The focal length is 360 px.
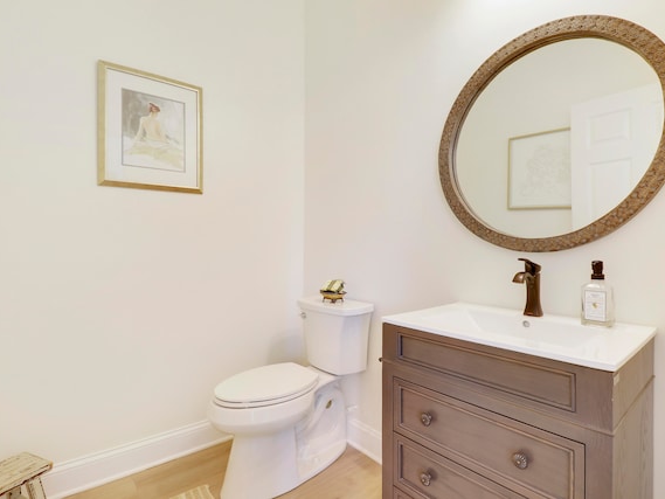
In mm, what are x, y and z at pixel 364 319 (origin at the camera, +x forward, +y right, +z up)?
(1909, 169, -369)

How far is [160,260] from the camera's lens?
1.94 m

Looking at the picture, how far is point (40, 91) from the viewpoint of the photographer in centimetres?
165

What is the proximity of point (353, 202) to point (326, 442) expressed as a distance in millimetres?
1301

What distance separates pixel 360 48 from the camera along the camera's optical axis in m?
1.99

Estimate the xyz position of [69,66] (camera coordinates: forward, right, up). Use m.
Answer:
(1.70, -1.19, 0.83)

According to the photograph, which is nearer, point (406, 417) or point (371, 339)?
point (406, 417)

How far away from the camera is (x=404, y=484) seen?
1.20 meters

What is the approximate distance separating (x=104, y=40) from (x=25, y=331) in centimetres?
138

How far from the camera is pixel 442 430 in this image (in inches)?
42.7

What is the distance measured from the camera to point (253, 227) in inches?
88.5

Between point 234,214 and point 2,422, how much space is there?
4.48 feet

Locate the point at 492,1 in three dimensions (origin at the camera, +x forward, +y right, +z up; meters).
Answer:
(1.42, 0.64, 0.99)

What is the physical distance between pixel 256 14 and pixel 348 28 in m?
0.60

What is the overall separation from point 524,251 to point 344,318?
0.89 metres

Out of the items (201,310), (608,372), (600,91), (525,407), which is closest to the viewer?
(608,372)

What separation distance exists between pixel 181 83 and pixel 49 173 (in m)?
0.78

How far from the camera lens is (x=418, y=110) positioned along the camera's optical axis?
1691 millimetres

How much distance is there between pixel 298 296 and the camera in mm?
2451

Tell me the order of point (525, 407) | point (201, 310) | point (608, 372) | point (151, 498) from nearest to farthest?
point (608, 372) < point (525, 407) < point (151, 498) < point (201, 310)

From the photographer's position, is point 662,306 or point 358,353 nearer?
point 662,306

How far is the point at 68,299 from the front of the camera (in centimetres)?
172

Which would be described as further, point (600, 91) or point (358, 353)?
point (358, 353)
